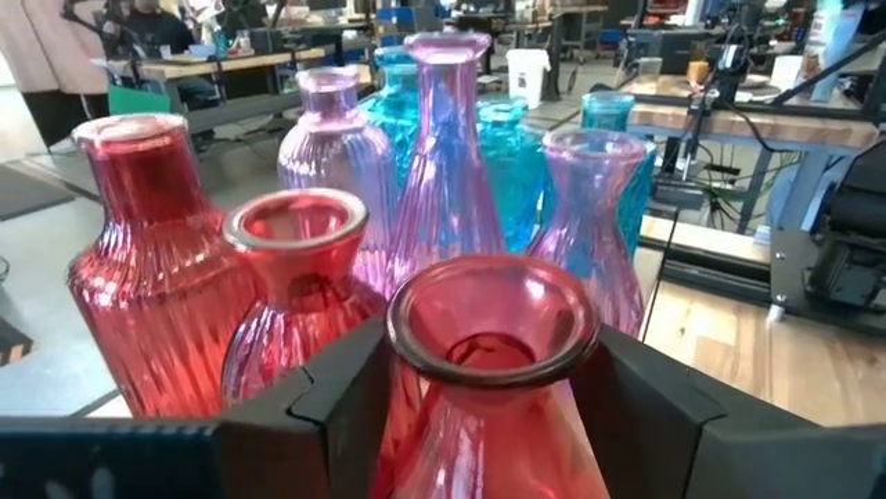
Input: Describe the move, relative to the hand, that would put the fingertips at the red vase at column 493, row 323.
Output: 1 millimetre to the right, then 4 millimetres up, then 3 millimetres back
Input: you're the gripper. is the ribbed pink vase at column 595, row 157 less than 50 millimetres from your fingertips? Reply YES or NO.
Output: NO
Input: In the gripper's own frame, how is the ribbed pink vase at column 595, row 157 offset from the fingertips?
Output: 44 millimetres right, then 33 millimetres up, then 68 millimetres forward
